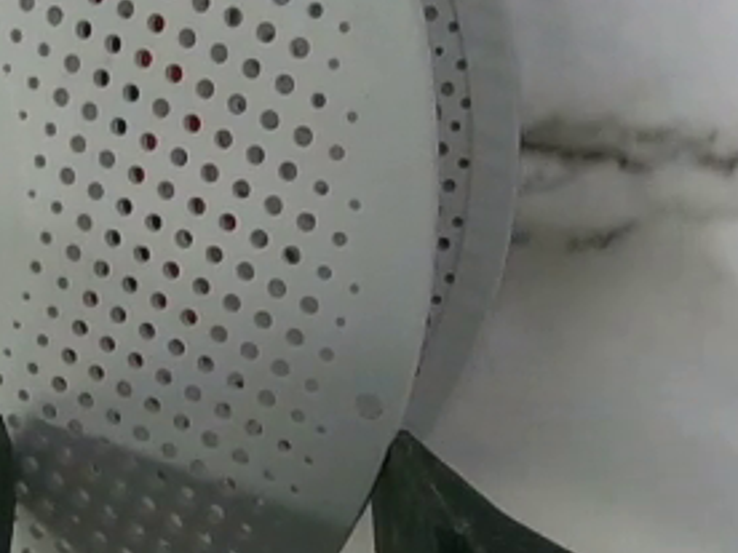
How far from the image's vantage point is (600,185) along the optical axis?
0.601 feet

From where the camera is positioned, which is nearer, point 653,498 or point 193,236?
point 193,236

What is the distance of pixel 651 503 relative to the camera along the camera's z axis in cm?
18.9

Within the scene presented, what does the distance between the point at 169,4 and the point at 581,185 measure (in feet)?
0.276

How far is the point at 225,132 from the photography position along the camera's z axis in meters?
0.130

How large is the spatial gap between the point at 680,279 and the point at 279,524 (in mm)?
84

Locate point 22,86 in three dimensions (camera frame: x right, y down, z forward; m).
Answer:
(-0.046, -0.025, 0.135)

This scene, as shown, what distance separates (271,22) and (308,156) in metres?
0.016

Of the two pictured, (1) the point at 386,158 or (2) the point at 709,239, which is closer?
(1) the point at 386,158

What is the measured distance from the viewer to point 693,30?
6.89 inches

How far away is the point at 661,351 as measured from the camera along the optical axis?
18.5 cm

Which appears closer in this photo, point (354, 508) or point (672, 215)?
point (354, 508)

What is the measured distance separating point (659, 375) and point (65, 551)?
10.3 centimetres

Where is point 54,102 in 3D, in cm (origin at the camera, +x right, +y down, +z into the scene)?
(-4.1, -2.3, 13.4)

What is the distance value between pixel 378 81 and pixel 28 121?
0.048m

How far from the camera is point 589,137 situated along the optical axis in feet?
0.597

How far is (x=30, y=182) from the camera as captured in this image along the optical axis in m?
0.137

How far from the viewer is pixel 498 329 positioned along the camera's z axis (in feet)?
0.630

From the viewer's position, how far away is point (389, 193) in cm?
12.5

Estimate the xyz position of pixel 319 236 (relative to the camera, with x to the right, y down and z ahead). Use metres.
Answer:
(-0.006, -0.005, 0.128)

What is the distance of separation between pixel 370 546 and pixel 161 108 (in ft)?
0.358
